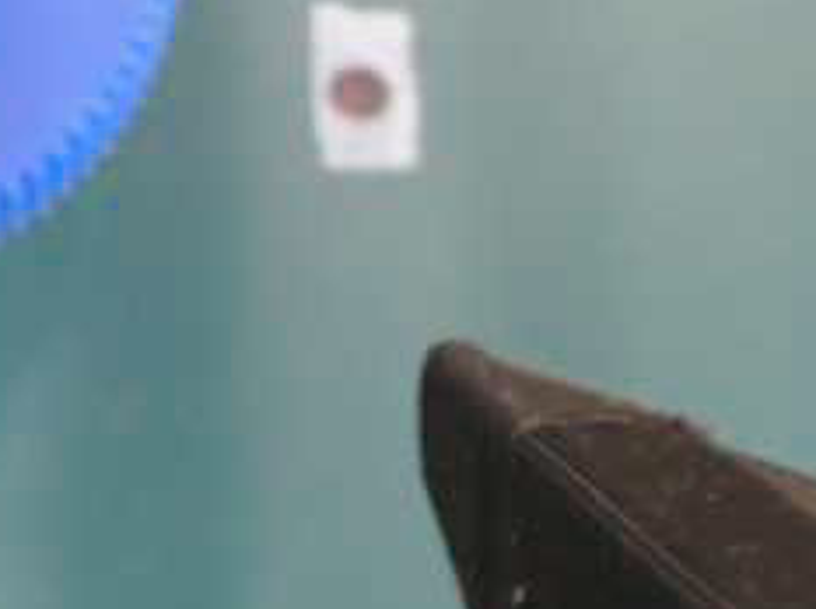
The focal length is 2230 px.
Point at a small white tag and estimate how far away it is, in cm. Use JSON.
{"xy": [358, 43], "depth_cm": 39.6}
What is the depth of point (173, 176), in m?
0.386
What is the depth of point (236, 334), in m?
0.376
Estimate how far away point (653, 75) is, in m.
0.396
